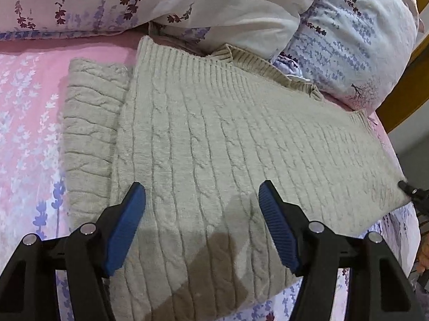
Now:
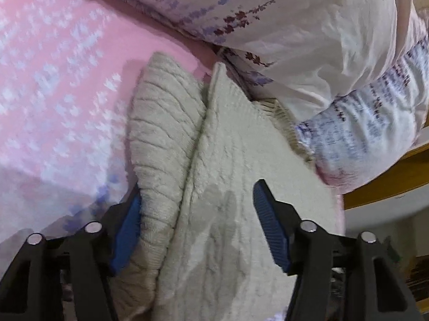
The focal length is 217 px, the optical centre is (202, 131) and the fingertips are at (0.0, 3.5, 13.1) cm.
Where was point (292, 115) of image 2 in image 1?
[255, 51]
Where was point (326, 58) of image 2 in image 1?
out of view
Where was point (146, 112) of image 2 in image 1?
[68, 109]
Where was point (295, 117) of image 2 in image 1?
[261, 51]
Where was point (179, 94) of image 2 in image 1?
[94, 83]
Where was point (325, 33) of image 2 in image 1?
out of view
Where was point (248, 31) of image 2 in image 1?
out of view
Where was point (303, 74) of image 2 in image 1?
[229, 5]
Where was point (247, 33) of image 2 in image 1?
[148, 2]
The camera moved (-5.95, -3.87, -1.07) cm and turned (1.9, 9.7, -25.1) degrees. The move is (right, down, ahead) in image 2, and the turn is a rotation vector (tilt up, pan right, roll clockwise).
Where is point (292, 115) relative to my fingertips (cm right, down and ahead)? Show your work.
In image 1: (255, 51)
Lens distortion: small
With the camera's turn undone = (255, 51) rotated by (-1.9, -9.7, 25.1) degrees = (244, 82)
Parallax in x = 244 − 292 = -48 px
Pixels from centre = 244 − 202 = 42 px
Depth = (focal length × move right − pixels from centre × move ahead) / parallax = (217 × (-5.95) − 42 × (-1.07)) / (-48) = (-1291.15 − (-44.94)) / (-48) = -1246.21 / (-48) = 26.0 cm
Right of the camera ≈ 11.5 cm
Down from the camera ≈ -2.0 cm
Offset = (right, down, depth) − fingertips = (11.5, -2.0, 26.0) − (0.0, 3.5, 13.1) = (11.5, -5.5, 12.9) cm
Between the fingers? no
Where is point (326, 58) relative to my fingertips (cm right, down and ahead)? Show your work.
In image 1: out of view, so can't triangulate
Estimated depth ≈ 17.2 cm
Right of the camera ≈ 11.8 cm
Down from the camera ≈ -6.9 cm
Offset = (right, down, depth) − fingertips = (11.8, -6.9, 17.2) − (0.0, 3.5, 13.1) = (11.8, -10.4, 4.1) cm
Between the fingers? no
